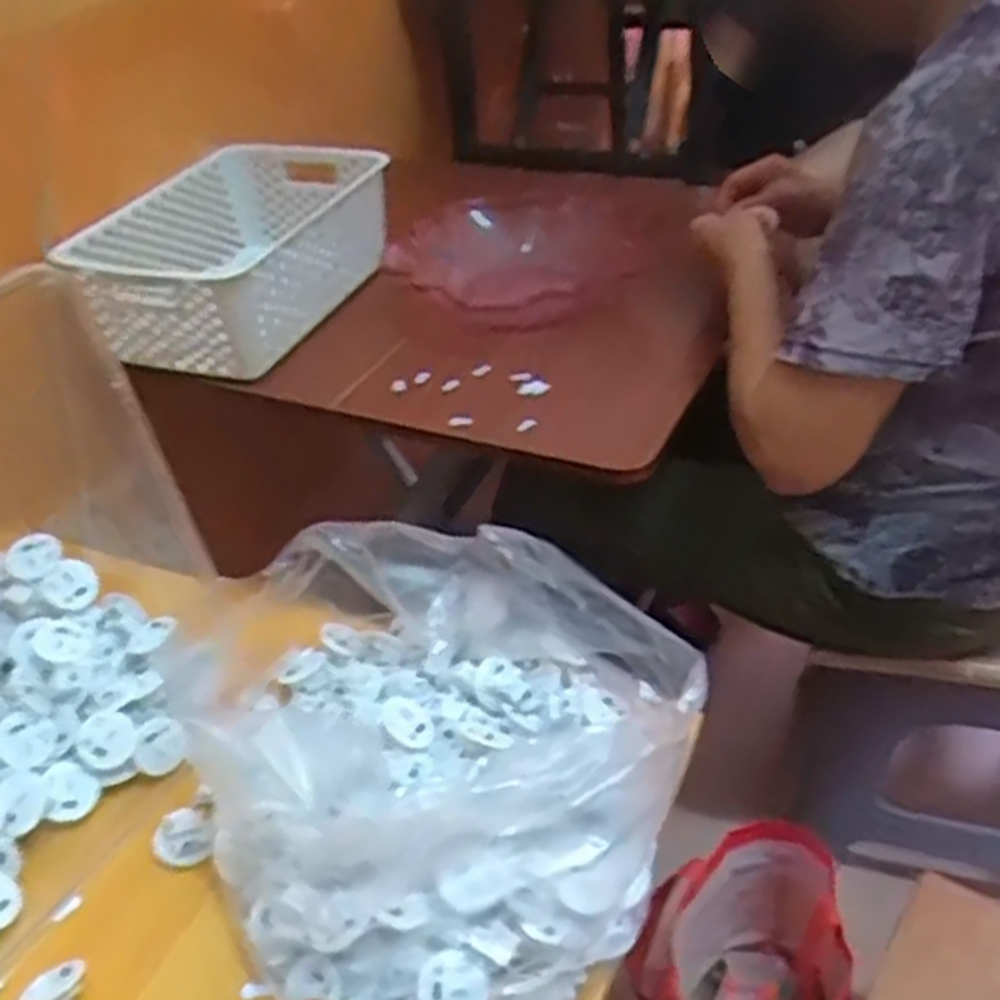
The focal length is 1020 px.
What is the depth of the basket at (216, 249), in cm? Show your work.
Endpoints: (101, 329), (389, 158)
Actual size ~ 33.4 cm
Apparent size = sqrt((389 - 101)**2 + (329 - 158)**2) = 335 px
Depth = focal length * actual size / apparent size = 1020 * 33.4 / 335 = 101.7 cm
